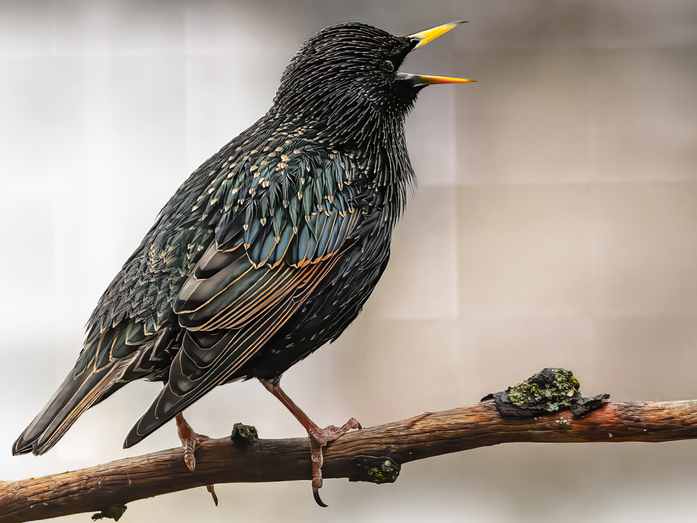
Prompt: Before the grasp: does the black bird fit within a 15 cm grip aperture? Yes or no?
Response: Yes.

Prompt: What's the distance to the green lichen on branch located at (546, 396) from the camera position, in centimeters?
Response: 26.9 cm.

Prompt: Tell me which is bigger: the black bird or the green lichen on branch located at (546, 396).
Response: The black bird.

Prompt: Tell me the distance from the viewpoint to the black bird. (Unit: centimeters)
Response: 29.1 cm.

